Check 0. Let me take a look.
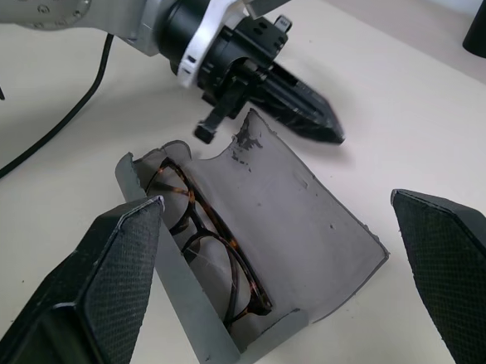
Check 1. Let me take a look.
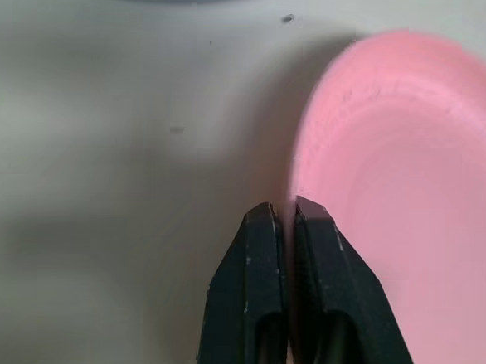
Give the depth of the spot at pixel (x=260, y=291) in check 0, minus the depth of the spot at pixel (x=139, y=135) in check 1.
0.081 metres
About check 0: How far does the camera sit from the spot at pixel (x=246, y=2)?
approximately 0.209 metres
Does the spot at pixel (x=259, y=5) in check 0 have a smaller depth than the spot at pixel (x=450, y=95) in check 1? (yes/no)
no
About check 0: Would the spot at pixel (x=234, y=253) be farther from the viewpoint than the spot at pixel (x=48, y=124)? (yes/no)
no
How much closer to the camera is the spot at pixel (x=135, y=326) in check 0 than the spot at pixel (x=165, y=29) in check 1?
0.051 metres
